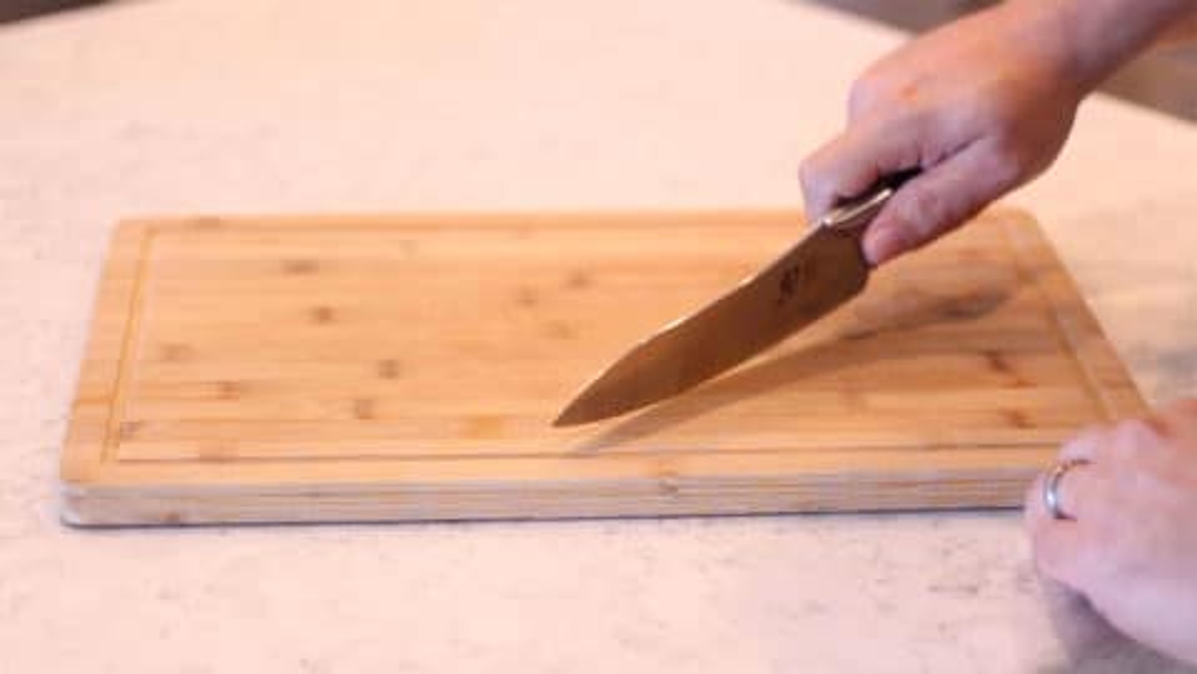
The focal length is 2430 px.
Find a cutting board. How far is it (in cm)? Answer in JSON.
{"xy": [519, 338], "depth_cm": 102.7}
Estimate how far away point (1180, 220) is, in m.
1.18
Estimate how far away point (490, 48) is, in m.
1.34
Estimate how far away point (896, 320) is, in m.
1.06
